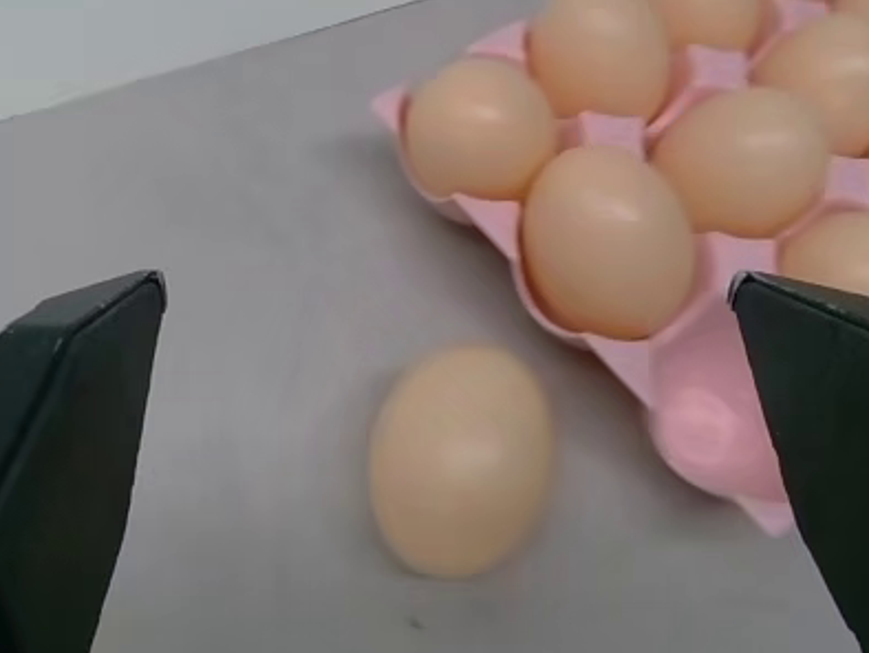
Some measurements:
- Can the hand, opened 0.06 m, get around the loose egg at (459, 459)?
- yes
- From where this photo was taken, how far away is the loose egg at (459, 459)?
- 0.164 m
